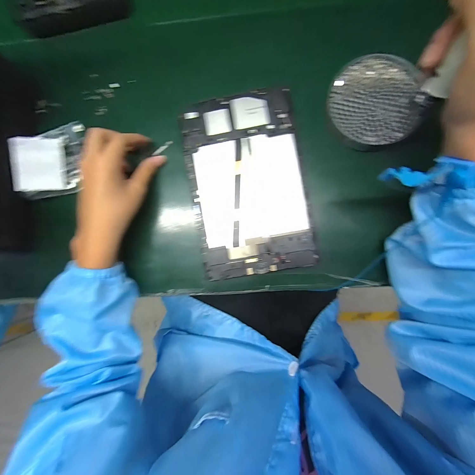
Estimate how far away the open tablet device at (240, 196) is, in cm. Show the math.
Endpoints: (234, 95), (265, 274)
Real size ≈ 24.2 cm
Size in pixels = √((265 − 234)² + (274 − 95)²) = 182 px
Focal length ≈ 220 px
Depth = focal length × real size / size in pixels = 220 × 24.2 / 182 = 29.3 cm
